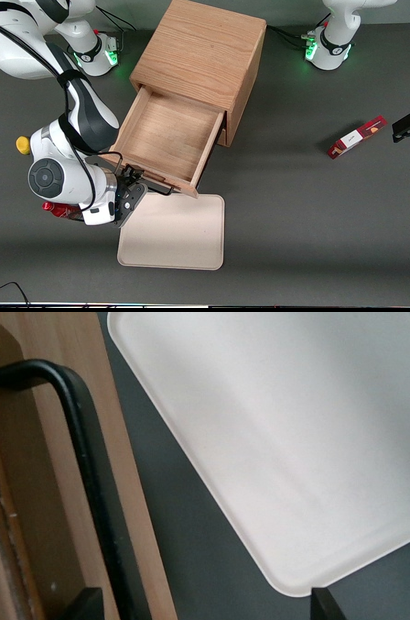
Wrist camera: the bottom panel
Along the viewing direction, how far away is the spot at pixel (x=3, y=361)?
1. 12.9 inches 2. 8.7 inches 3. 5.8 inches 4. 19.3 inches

3

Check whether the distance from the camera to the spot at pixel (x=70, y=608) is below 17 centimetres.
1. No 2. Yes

2

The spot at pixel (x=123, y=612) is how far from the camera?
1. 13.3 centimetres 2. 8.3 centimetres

1

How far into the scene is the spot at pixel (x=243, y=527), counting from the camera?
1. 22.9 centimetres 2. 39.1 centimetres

2

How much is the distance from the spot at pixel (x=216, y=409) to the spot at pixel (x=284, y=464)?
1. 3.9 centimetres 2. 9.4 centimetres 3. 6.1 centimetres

2

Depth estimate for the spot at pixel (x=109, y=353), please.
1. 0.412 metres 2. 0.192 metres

1

